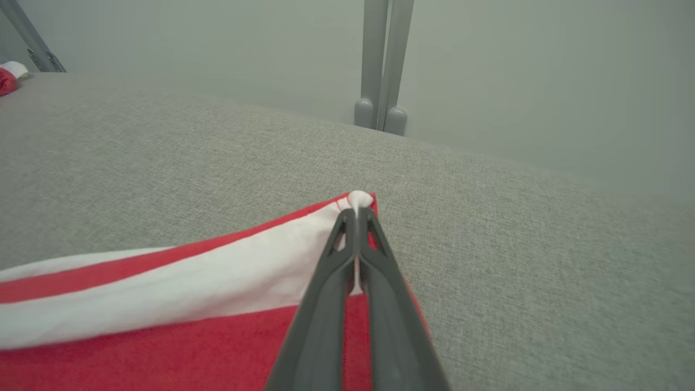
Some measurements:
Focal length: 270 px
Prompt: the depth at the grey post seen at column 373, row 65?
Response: 19.2 inches

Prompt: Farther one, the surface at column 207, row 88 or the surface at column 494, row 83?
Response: the surface at column 207, row 88

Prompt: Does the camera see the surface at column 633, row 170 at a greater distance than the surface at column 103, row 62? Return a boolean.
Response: false

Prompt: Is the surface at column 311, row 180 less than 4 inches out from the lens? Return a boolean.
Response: false

